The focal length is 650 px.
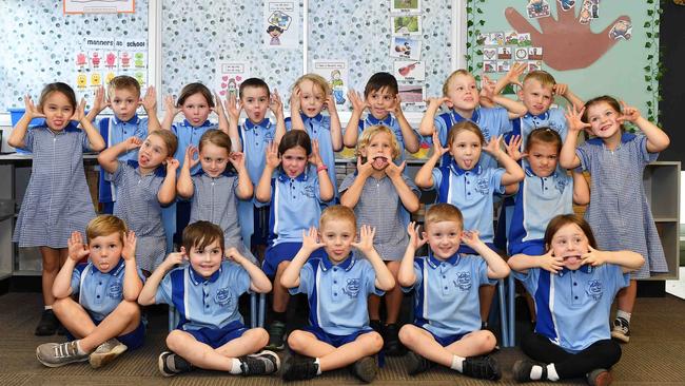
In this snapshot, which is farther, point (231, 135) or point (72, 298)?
point (231, 135)

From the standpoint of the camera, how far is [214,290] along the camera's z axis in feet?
8.14

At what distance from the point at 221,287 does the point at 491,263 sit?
3.42 ft

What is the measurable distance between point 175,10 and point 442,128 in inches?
80.0

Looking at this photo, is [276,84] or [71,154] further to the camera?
[276,84]

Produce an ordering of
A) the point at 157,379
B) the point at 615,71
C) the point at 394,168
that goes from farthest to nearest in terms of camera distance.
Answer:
the point at 615,71 > the point at 394,168 > the point at 157,379

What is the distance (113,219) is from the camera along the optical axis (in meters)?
2.62

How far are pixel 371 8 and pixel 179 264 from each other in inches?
89.5

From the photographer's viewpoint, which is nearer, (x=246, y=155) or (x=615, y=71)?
(x=246, y=155)

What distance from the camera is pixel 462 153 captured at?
2.82 metres

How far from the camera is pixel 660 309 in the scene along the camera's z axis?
3594 mm

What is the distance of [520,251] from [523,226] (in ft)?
0.42

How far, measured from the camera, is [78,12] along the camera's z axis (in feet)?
13.5

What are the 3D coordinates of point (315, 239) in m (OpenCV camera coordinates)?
(-0.10, 0.18, 2.47)

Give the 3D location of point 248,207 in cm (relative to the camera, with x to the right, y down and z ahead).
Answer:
(-44, 7, 304)

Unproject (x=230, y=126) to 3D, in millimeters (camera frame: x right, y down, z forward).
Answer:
(-562, -335, 3246)

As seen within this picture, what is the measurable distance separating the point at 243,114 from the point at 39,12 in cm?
146

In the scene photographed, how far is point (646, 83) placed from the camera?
4.13 meters

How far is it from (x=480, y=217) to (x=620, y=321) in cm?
84

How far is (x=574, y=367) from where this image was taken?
227 cm

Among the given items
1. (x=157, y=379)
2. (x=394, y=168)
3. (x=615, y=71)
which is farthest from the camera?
(x=615, y=71)

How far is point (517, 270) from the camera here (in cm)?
257

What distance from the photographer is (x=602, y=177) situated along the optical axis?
2895 millimetres
